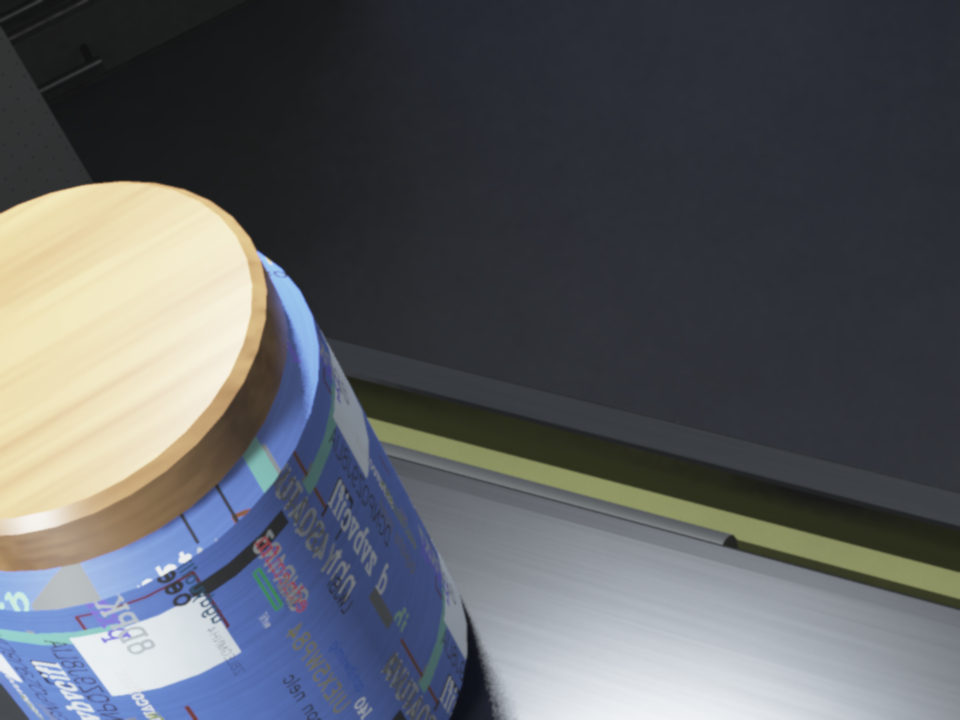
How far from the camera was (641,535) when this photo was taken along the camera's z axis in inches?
22.66

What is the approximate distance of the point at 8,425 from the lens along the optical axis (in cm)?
46.4

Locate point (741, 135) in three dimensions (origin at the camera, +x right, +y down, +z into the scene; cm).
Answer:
(22.2, -19.1, 225.4)

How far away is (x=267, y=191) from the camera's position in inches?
93.76

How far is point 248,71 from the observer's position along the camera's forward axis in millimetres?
2492

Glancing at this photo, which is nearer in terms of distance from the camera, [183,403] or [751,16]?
[183,403]

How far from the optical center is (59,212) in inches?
19.51

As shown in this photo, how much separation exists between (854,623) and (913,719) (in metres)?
0.03

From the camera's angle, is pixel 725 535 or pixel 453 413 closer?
pixel 725 535

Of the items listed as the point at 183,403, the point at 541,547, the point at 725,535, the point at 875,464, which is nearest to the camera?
the point at 183,403

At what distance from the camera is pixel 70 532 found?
17.75 inches

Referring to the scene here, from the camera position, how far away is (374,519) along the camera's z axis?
500 millimetres

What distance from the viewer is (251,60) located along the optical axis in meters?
2.50

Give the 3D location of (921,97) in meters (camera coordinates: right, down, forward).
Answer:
(0.370, -0.220, 2.221)

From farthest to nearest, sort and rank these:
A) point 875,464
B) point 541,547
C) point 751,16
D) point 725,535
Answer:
point 751,16
point 875,464
point 725,535
point 541,547

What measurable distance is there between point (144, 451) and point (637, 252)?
1767mm

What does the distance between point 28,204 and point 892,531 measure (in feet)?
1.04

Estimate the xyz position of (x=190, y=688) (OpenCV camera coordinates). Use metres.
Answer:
(-0.053, 0.060, 0.483)

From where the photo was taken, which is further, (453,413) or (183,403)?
(453,413)

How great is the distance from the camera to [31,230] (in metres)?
0.49

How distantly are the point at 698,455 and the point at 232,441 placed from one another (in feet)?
1.04

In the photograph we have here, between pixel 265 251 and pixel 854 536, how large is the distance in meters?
1.62

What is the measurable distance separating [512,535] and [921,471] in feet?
4.76
